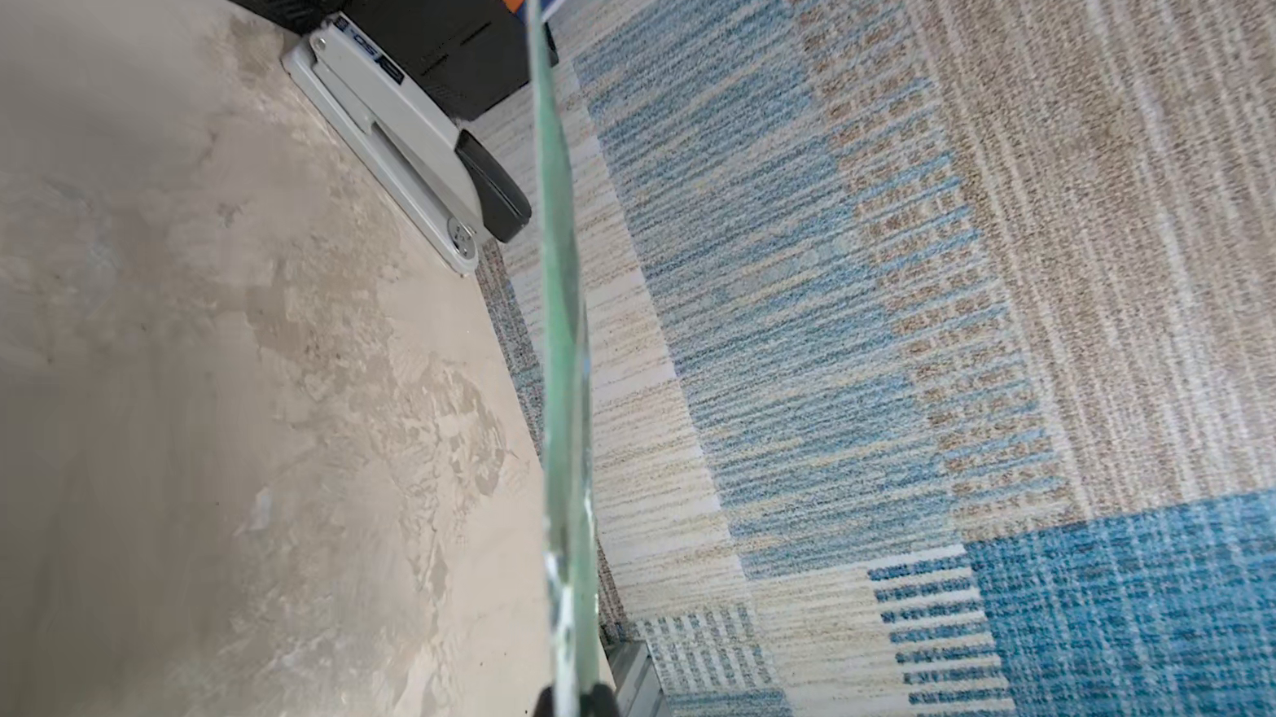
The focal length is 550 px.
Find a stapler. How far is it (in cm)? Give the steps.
Pixel: (462, 202)
Edge pixels: (369, 170), (440, 110)
Apparent size = √((440 − 369)² + (170 − 110)²) = 93 px
Real size ≈ 5.2 cm
Depth = focal length × real size ÷ apparent size = 550 × 5.2 ÷ 93 = 30.8 cm
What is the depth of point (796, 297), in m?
0.368
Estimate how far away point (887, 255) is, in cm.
34.3
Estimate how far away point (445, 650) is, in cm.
26.4
